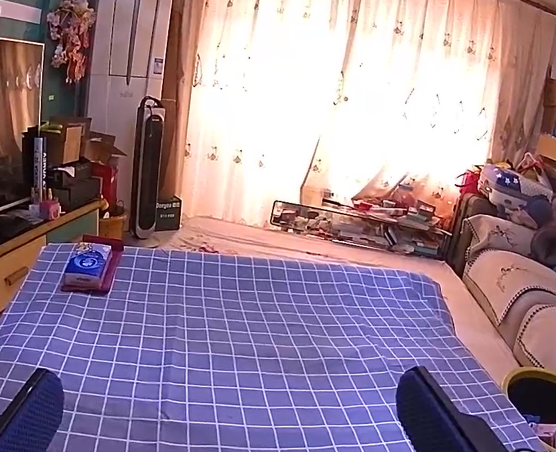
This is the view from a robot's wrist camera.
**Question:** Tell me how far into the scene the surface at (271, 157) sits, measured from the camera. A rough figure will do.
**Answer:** 3.0 metres

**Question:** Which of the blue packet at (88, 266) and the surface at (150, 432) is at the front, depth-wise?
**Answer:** The surface at (150, 432)

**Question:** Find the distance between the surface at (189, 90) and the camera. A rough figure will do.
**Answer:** 2.9 metres

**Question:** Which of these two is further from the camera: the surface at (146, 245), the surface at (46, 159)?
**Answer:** The surface at (146, 245)

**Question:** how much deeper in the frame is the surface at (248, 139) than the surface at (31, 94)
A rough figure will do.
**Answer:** 1.2 metres

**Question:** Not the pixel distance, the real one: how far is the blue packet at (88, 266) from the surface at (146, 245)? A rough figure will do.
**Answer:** 2.0 metres

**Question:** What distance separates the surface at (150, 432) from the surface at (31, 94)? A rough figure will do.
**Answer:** 2.0 metres

